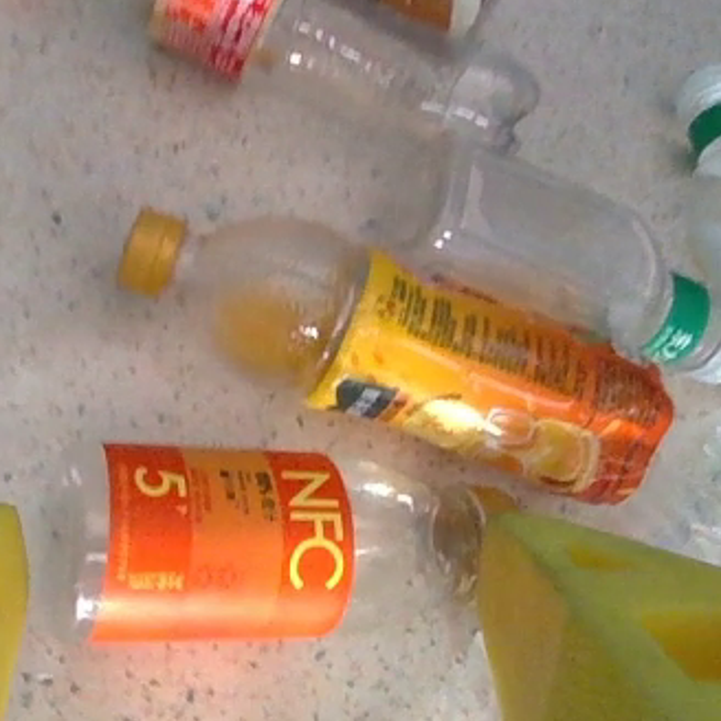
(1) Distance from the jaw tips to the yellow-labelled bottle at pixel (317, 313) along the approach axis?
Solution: About 0.180 m along the axis.
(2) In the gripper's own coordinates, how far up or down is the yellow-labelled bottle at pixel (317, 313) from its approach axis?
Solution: You'd move 0.081 m down.
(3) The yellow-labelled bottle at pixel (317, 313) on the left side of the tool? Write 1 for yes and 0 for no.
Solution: 0
